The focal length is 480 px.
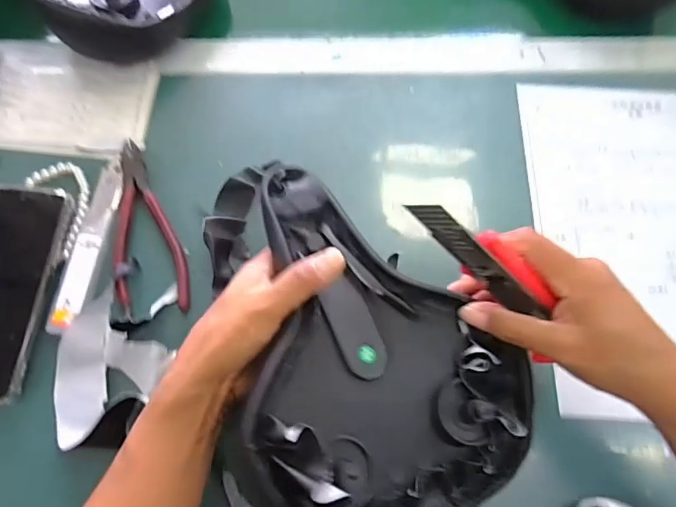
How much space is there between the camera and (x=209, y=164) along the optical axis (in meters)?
0.416

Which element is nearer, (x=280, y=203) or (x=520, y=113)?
(x=280, y=203)

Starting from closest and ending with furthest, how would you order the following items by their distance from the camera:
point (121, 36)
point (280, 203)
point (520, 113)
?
point (280, 203), point (121, 36), point (520, 113)

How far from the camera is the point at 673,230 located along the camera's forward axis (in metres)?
0.432

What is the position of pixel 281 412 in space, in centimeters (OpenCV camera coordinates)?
(-3.5, 9.6, 28.7)

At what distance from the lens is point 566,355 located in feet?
0.924

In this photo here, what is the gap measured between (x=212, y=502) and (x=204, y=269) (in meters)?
0.168

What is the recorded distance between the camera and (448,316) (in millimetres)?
318

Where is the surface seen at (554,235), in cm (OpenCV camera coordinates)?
(18.0, -1.5, 41.9)

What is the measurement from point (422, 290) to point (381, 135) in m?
0.178

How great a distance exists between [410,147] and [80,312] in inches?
12.05

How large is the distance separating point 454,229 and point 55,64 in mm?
473

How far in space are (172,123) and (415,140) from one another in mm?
221

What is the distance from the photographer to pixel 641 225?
429 mm

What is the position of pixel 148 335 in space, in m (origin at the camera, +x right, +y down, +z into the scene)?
(-0.138, 0.060, 0.338)

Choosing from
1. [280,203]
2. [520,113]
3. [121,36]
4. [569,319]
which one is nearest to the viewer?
[569,319]

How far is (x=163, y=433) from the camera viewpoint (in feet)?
0.873

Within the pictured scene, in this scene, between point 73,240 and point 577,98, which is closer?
point 73,240

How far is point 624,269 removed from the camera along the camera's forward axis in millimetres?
415

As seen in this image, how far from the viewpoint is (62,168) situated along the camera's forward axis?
39.6 cm

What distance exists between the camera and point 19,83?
440mm

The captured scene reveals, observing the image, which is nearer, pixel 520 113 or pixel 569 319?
pixel 569 319

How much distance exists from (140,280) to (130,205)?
6.5 centimetres
